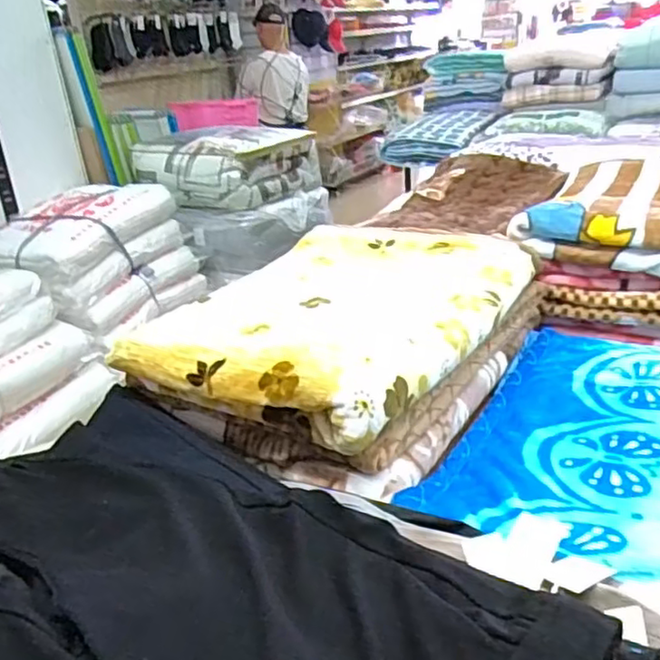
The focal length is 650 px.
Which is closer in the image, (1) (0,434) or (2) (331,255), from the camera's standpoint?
(2) (331,255)

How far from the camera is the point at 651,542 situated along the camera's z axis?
75.8 centimetres

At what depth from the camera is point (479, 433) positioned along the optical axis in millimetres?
1025

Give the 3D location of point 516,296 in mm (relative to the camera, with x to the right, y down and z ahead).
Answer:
(340, -62, 1180)

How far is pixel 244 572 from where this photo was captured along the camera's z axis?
524mm

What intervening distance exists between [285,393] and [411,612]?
0.414 meters

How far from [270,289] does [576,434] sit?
578 mm

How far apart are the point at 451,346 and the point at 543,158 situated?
128.0cm

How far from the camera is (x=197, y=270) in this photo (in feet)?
7.821

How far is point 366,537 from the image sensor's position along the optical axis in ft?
1.811

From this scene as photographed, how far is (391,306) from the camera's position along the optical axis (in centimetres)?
107.7

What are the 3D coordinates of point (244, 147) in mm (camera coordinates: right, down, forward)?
(-307, -654, 2313)

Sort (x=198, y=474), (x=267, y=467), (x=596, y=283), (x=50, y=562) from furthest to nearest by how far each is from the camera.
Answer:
(x=596, y=283) → (x=267, y=467) → (x=198, y=474) → (x=50, y=562)

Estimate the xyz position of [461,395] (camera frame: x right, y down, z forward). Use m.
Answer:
(0.213, 0.107, 1.047)

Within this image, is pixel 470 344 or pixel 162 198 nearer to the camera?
pixel 470 344

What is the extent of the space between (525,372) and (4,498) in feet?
2.845

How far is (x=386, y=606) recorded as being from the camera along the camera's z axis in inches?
18.71

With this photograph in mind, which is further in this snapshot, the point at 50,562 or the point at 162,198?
the point at 162,198

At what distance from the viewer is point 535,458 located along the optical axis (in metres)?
0.940

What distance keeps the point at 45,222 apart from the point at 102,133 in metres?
0.693

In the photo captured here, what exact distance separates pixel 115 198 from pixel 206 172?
0.343 meters

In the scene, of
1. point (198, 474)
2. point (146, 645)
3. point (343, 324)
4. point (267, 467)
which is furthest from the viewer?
point (343, 324)

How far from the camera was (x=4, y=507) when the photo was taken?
2.592 ft
